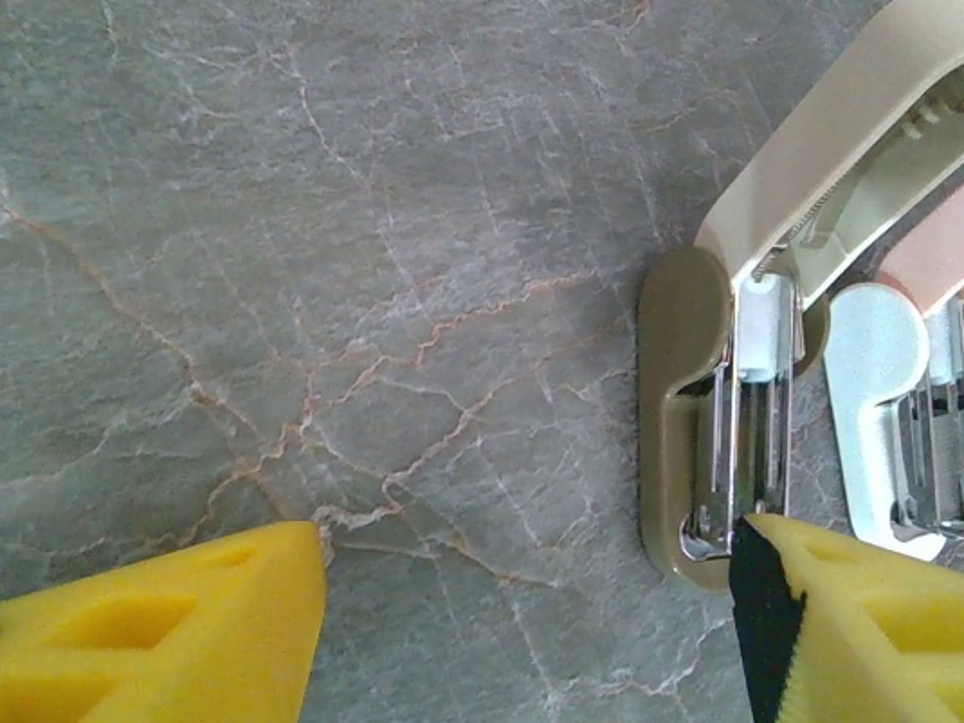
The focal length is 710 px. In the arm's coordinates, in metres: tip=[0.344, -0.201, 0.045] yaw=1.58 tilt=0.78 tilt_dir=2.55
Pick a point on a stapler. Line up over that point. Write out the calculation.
Stapler: at (945, 65)
Where the gripper would land: (437, 522)
Error right in the image: about 0.048 m
Error up in the image: about 0.064 m
Image right, in the arm's axes = (cos(yaw), sin(yaw)) = (cos(1.58), sin(1.58)) = (-0.009, 1.000)
Image up, in the arm's axes = (-sin(yaw), cos(yaw)) = (-1.000, -0.009)
Move = error right * image right + error up * image up = 0.048 * (-0.009, 1.000) + 0.064 * (-1.000, -0.009) = (-0.064, 0.047) m
Target = tip + move = (0.344, -0.201) + (-0.064, 0.047) = (0.280, -0.154) m
Length of the move = sqrt((-0.064)^2 + 0.047^2) = 0.079 m
Lined up before moving (within 0.02 m)? 0.079 >= 0.02, so no
